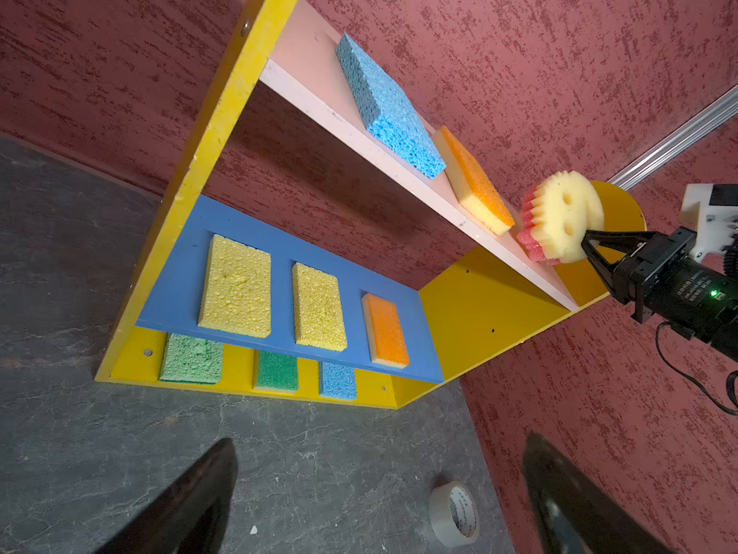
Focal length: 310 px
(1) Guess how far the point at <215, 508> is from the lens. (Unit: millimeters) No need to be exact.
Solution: 85 millimeters
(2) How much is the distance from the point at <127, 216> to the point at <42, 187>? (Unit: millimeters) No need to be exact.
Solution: 98 millimeters
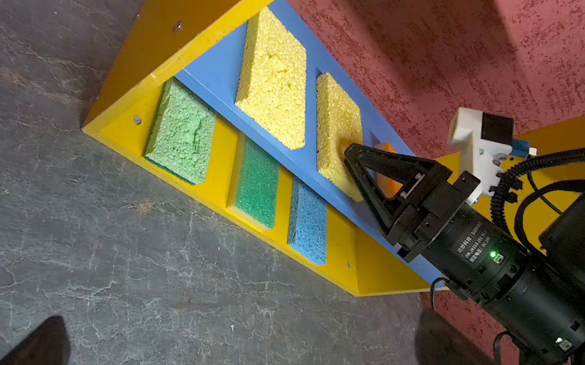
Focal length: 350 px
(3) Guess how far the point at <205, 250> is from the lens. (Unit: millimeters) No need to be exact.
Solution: 406 millimeters
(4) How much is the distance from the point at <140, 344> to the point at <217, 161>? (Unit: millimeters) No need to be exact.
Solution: 200 millimeters
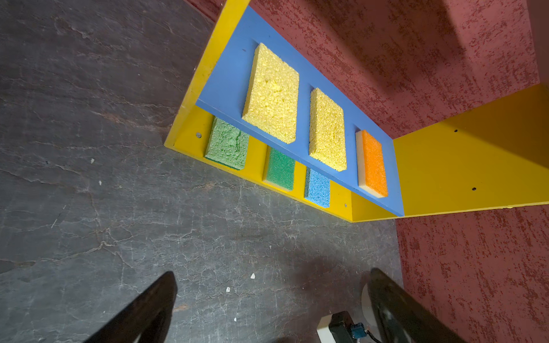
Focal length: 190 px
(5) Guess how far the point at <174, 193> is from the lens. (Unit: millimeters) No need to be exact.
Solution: 303 millimeters
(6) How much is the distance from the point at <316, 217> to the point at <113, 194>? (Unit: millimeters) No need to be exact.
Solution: 401 millimeters
